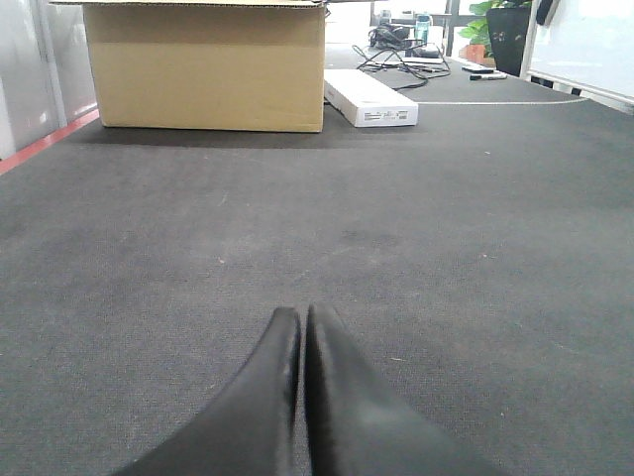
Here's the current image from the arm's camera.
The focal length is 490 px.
How far back from the lens is the spot at pixel (258, 218)? -> 62cm
From this vantage point, how far off is the spot at pixel (388, 460)? -> 6cm
Measure how far the spot at pixel (435, 159) and the spot at pixel (564, 40) are from each other. -> 103cm
Not the pixel distance, the real one: how far is the spot at pixel (63, 70) from the spot at pixel (69, 106)? -> 8cm
Order the spot at pixel (564, 40) and the spot at pixel (69, 106) by distance to the camera: which is closest? -> the spot at pixel (69, 106)
I'm checking: the spot at pixel (63, 70) further than 200cm from the camera? (yes/no) -> no
How much distance separates the camera from the spot at pixel (609, 116)? -> 119cm
the depth at the spot at pixel (435, 159)? -> 87cm
